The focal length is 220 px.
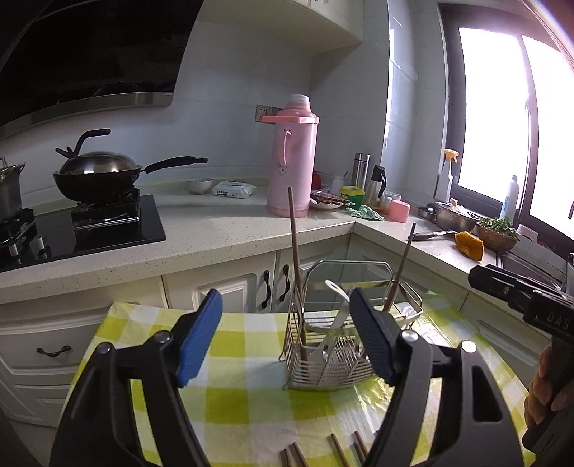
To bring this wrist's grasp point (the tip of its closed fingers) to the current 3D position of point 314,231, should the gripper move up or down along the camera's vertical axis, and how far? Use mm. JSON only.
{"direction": "up", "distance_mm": 49}

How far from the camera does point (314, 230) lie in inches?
23.34

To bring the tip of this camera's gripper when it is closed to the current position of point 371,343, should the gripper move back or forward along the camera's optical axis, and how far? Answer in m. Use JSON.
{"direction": "back", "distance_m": 0.044}

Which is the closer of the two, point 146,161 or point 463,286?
point 463,286

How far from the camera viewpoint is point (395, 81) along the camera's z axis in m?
0.716

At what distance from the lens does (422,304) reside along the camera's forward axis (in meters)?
0.458

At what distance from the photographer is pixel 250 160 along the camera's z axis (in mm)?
1047

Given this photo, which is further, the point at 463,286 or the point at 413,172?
the point at 413,172

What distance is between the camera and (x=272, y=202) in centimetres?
66.3

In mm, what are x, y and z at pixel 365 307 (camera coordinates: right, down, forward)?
(39, 35, 102)

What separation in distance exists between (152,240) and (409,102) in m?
1.205

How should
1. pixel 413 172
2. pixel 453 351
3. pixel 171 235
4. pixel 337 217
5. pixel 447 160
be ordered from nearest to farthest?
pixel 453 351
pixel 171 235
pixel 337 217
pixel 447 160
pixel 413 172

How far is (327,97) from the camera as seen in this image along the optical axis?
3.200ft

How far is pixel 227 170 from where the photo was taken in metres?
0.997

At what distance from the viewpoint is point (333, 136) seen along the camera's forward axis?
39.19 inches

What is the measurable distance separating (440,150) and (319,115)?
2.178ft

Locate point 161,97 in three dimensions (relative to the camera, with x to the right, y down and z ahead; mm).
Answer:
(-464, -518, 612)

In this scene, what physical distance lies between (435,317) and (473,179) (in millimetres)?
963

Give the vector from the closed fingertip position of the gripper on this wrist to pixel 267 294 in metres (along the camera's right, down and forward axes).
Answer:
(-0.052, 0.129, 0.481)

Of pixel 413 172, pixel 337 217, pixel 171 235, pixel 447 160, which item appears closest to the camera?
pixel 171 235

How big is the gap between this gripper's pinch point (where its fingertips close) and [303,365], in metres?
0.174

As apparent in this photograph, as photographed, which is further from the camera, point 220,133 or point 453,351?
point 220,133

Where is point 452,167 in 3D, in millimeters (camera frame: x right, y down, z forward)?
(869, -358, 872)

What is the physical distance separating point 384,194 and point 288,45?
944 millimetres

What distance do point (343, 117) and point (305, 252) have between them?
0.710 m

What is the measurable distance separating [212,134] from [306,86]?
0.617m

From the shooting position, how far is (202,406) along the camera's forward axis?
21.0 centimetres
